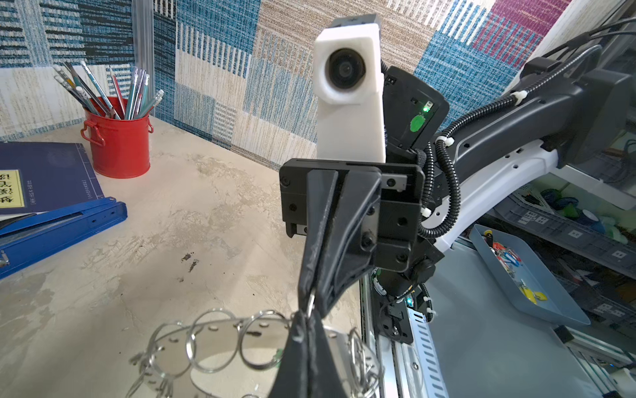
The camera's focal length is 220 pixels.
The z-distance from the camera to the spot at column 435, row 331 is 16.8 inches.
For the spot at column 159, row 38 versus the spot at column 143, row 271, the deeper object is the spot at column 159, row 38.
Going straight from the spot at column 283, row 71 to the spot at column 435, row 331 covers 25.7 inches.
